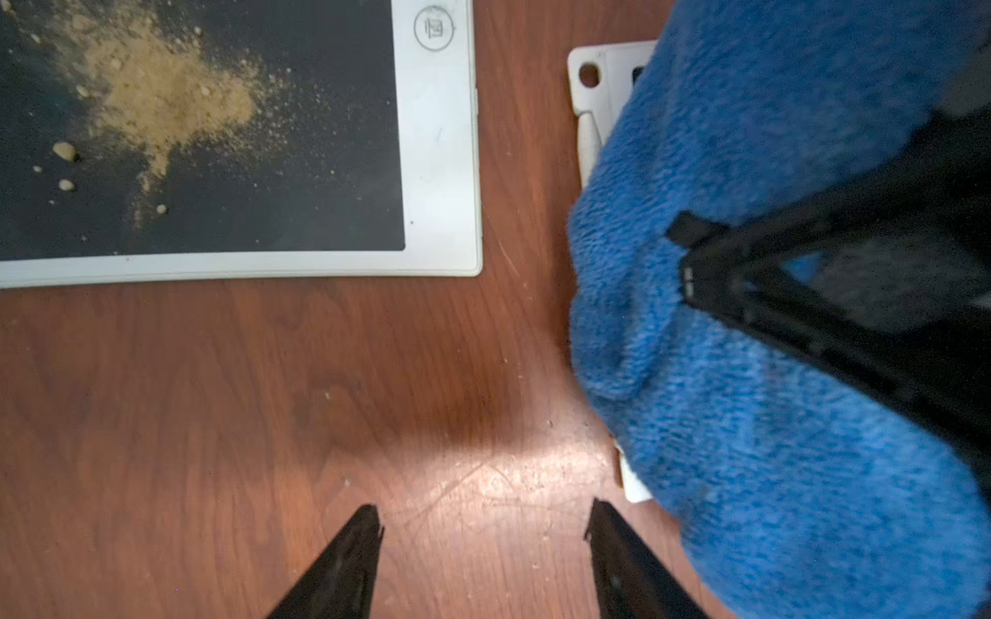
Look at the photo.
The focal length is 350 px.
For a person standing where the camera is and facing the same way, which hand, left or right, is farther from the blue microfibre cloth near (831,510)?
Left

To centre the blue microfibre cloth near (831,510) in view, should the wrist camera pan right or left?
Right

